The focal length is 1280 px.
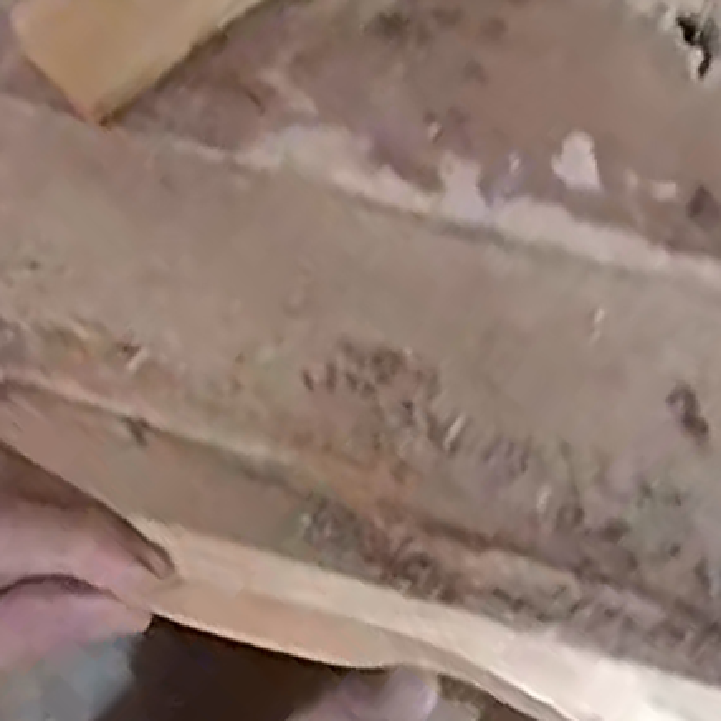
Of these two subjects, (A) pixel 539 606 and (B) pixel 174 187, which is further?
(A) pixel 539 606

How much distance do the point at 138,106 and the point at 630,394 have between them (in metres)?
0.22

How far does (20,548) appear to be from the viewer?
305 millimetres

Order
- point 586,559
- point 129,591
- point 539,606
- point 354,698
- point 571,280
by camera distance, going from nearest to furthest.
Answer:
point 129,591, point 586,559, point 571,280, point 539,606, point 354,698

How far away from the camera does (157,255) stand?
18.96 inches

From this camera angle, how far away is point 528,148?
20.40 inches

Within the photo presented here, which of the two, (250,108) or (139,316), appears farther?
(250,108)

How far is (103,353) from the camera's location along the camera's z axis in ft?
1.50

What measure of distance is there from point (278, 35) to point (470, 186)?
107mm

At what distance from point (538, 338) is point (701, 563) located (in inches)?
3.90

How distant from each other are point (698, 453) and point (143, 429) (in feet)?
0.65

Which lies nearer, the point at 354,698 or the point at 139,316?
the point at 139,316

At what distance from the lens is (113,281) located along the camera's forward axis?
47.4 cm

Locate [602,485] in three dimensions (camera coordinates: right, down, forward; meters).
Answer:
(0.083, 0.043, 0.451)

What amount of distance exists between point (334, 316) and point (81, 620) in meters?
0.18

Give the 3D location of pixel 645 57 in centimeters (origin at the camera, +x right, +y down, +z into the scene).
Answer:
(11.8, -12.7, 55.3)

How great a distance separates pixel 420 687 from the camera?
106.6 cm

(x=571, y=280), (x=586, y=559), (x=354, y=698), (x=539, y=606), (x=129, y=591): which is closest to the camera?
(x=129, y=591)

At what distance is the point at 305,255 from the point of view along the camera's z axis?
0.49 metres

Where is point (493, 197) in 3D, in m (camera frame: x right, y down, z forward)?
(0.051, -0.063, 0.505)

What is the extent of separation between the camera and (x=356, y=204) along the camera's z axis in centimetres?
49.9

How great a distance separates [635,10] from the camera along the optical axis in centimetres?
56.5

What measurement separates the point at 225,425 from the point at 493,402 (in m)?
0.10
